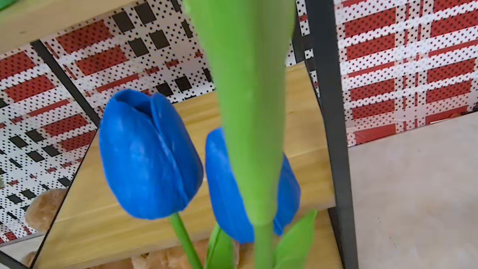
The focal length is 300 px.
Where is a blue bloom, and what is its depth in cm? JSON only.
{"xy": [150, 159], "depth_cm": 10.4}
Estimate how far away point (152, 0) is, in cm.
37.0
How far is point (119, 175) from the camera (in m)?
0.11
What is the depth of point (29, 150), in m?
0.50
